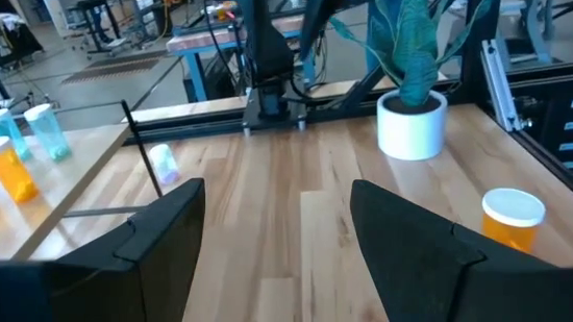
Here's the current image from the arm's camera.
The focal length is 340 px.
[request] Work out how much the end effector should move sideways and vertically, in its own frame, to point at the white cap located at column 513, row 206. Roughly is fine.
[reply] right: 9 in and down: 4 in
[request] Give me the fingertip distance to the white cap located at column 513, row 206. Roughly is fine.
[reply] 12 in
